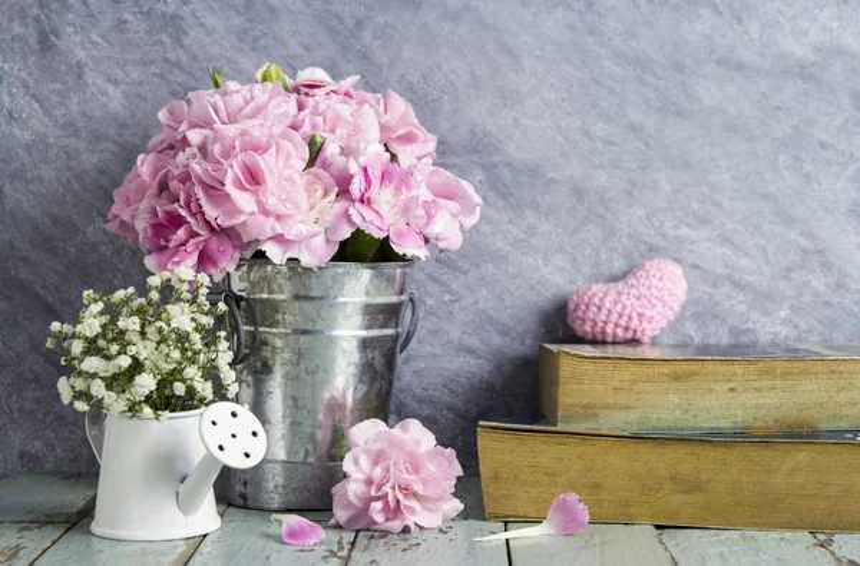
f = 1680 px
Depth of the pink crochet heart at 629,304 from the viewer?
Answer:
About 94.5 cm
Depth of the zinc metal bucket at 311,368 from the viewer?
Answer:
About 87.8 cm
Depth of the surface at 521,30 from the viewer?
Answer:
About 97.3 cm
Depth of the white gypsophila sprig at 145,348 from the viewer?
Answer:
About 80.0 cm
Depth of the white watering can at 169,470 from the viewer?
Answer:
About 81.1 cm
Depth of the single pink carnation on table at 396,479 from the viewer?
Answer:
About 82.9 cm
